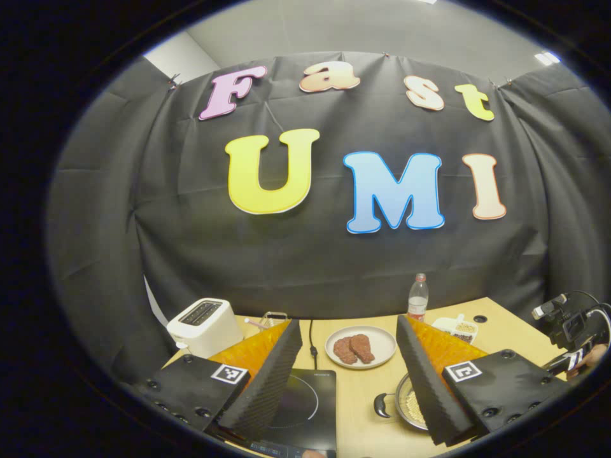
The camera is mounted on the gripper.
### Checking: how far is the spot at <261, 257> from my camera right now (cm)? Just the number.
68.0

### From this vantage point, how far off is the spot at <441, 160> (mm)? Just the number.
566

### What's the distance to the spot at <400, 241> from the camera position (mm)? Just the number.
600

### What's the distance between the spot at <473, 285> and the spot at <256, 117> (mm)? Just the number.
1129

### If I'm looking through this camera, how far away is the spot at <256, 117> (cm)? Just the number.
66.4

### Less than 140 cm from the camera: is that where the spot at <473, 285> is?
yes

